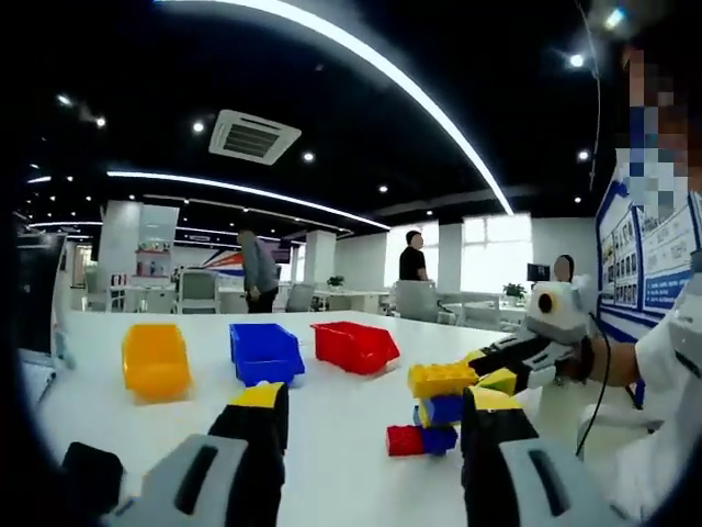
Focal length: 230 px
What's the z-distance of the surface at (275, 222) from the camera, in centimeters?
around 539.7 cm
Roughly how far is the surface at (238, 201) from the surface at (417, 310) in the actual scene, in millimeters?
around 4381 mm
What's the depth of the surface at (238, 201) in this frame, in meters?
around 4.301 m
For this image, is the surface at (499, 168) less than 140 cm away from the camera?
nope
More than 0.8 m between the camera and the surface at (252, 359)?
nope
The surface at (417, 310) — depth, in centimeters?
around 237.8 cm
